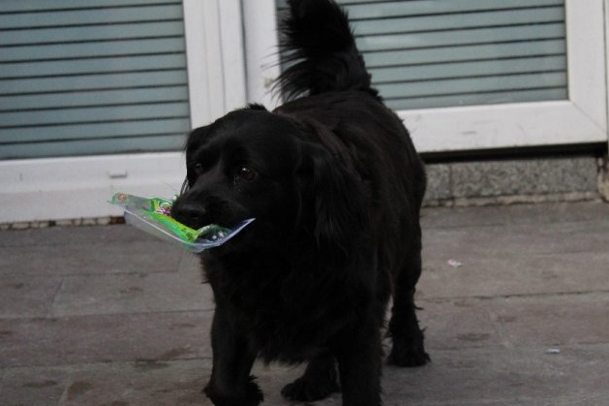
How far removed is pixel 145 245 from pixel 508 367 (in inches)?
154

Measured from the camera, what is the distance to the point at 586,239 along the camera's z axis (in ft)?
31.8

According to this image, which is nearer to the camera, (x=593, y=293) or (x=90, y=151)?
(x=593, y=293)

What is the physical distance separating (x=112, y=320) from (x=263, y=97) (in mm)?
3300

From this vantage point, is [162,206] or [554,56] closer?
[162,206]

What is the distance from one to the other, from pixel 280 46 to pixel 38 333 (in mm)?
1592

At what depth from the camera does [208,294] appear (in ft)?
28.2

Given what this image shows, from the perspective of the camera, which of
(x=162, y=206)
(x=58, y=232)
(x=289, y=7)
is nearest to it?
(x=162, y=206)

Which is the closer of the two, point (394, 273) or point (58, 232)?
point (394, 273)

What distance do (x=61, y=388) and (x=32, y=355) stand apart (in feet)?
2.26

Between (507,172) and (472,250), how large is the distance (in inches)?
62.7

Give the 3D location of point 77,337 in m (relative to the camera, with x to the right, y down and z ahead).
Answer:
(-0.95, 0.56, 7.64)

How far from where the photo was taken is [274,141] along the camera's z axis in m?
5.21

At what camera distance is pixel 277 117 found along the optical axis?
5.37m

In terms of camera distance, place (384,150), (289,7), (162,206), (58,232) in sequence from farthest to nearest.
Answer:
1. (58,232)
2. (289,7)
3. (384,150)
4. (162,206)

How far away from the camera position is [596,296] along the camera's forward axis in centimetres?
810

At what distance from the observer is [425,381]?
6630mm

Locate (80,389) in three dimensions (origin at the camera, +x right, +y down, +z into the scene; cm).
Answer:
(-81, 67, 660)

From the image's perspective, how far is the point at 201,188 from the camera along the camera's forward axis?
5.02 meters

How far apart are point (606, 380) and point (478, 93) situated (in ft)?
16.4

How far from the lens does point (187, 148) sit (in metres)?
5.56

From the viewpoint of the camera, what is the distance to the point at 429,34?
11149 millimetres

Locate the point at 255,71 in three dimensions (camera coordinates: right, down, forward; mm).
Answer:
(-300, -800, 11119)
